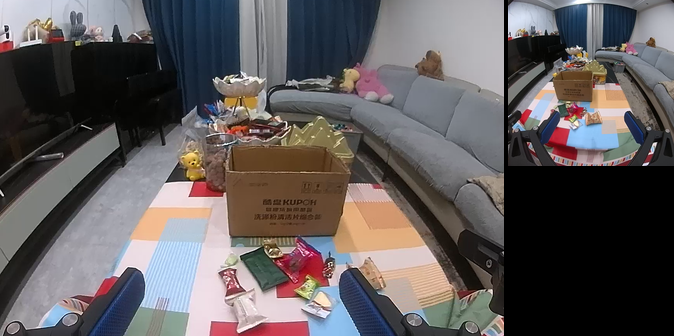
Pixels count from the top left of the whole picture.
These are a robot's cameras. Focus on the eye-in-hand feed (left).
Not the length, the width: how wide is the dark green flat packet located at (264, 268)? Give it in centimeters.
approx. 4.8cm
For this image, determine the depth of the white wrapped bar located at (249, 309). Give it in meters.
approx. 0.329m
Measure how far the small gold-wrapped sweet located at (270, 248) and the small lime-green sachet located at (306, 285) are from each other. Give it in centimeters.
approx. 11.2cm
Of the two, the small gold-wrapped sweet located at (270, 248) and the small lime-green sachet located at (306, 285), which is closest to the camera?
the small lime-green sachet
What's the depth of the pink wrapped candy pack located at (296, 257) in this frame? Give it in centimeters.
approx. 40.6cm
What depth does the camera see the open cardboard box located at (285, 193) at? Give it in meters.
approx. 0.427m
